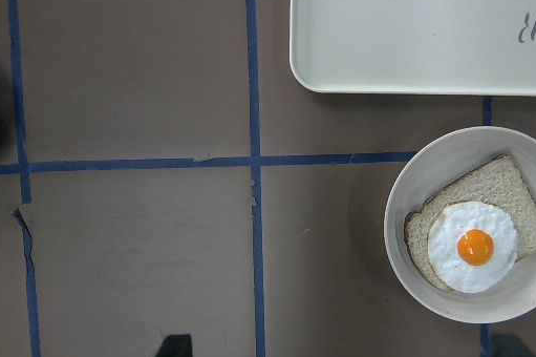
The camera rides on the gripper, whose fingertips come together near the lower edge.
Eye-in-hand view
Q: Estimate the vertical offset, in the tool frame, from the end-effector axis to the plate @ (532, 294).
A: 0.104 metres down
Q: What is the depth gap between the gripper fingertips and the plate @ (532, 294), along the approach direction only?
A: 0.325 metres
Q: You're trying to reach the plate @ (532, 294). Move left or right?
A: Right
